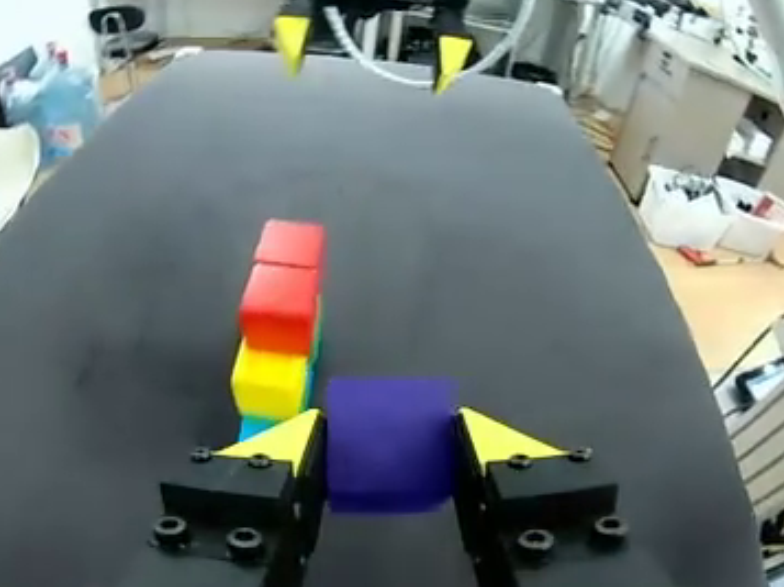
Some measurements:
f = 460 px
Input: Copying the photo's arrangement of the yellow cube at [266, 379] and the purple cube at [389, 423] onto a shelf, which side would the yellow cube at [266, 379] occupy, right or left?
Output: left
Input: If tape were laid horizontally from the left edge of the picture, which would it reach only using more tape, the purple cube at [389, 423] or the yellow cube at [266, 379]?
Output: the purple cube
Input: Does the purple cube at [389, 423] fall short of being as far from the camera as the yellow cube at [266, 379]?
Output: yes
